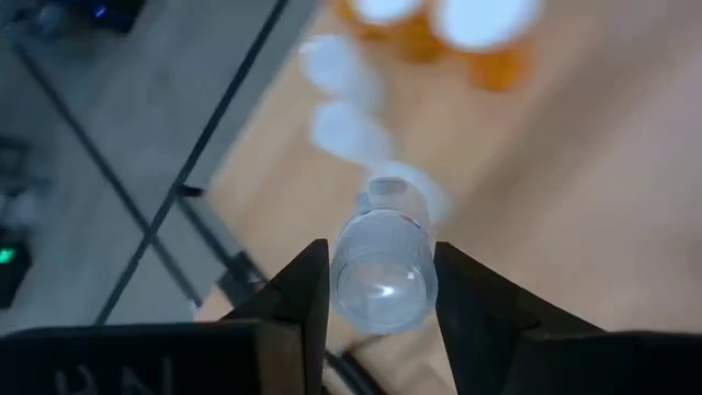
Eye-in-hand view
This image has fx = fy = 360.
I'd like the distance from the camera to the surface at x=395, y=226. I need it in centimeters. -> The camera is 10.9cm from the surface at x=395, y=226.
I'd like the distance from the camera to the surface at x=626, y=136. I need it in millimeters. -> 313mm, roughly.
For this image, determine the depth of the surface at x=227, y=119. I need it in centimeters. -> Somewhere near 159.5cm.
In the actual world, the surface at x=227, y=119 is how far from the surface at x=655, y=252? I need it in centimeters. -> roughly 159.3cm
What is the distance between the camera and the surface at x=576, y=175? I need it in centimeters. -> Looks like 32.8cm.
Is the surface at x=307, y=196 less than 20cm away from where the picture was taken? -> Nope
